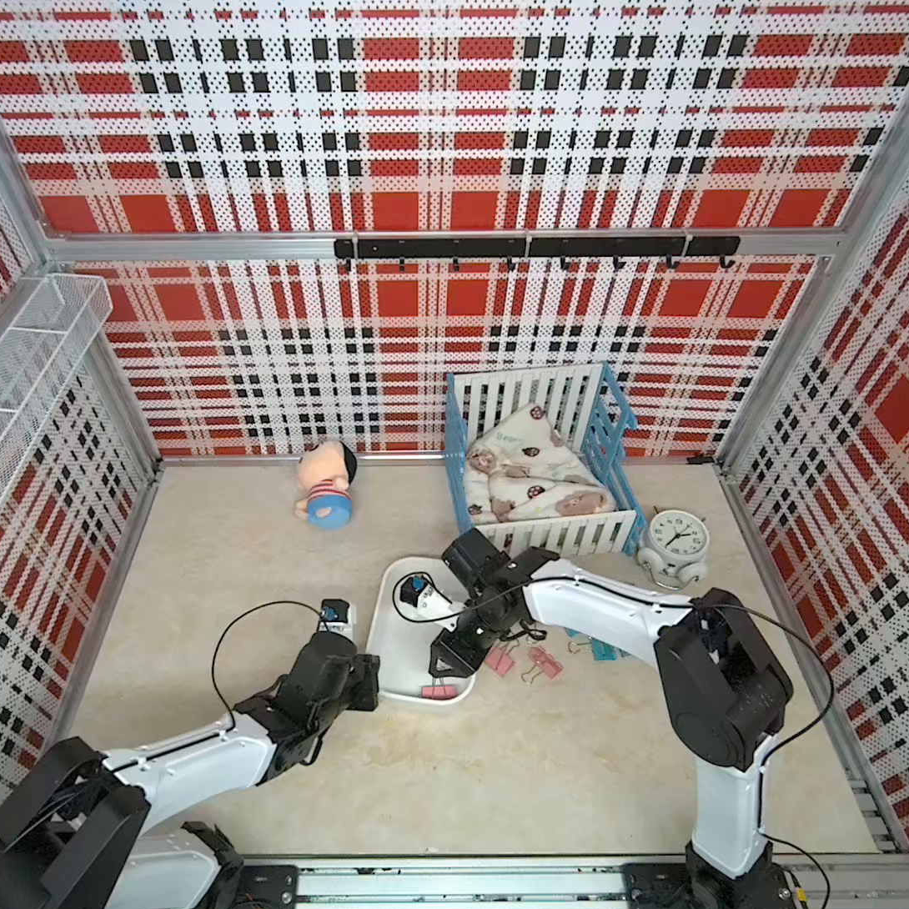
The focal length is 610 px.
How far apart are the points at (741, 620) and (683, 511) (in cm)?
58.8
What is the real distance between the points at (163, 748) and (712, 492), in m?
1.069
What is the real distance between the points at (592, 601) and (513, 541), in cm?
42.4
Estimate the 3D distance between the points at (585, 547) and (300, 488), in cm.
53.2
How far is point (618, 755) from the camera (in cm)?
86.1
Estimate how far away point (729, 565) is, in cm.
107.1
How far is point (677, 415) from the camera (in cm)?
120.9
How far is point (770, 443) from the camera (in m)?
1.148
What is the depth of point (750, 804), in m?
0.573
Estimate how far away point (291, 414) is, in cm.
122.4
